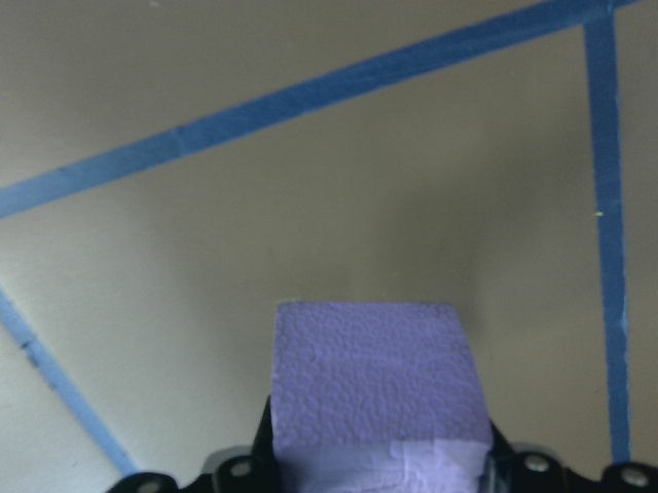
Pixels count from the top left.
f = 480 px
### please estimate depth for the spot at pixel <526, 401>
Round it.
23 centimetres

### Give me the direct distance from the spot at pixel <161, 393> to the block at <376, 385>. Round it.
12 centimetres

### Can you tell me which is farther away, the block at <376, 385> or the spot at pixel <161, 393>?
the spot at pixel <161, 393>

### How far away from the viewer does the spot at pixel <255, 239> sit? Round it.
18 centimetres

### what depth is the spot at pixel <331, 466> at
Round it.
12 centimetres

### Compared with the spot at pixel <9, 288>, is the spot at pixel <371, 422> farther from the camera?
nope

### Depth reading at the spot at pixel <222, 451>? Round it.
23 centimetres

